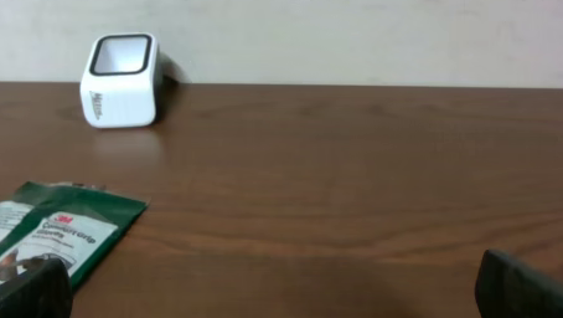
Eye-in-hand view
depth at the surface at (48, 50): 59.1 cm
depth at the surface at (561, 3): 52.9 cm
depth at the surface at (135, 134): 47.8 cm
